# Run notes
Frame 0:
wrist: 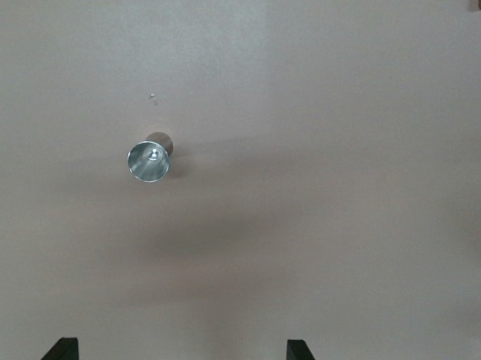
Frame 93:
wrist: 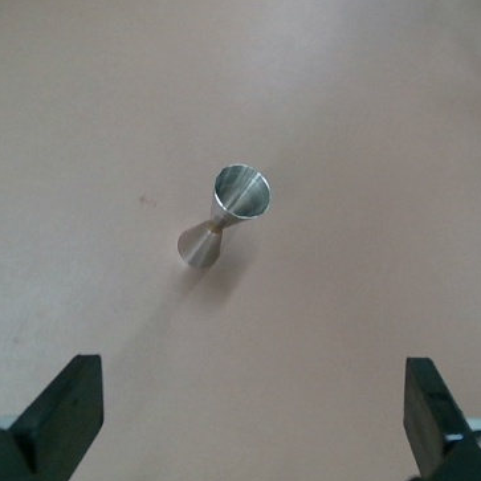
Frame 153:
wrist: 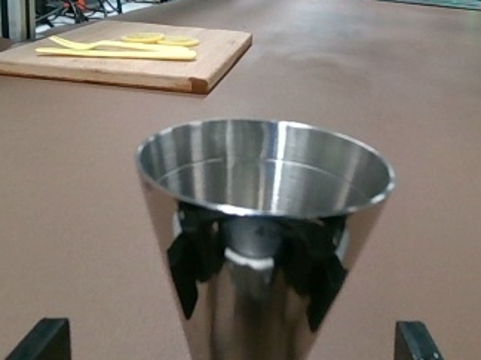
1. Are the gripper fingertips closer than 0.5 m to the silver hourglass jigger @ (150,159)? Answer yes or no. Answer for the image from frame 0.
Yes
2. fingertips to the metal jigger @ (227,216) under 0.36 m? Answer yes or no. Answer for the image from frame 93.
Yes
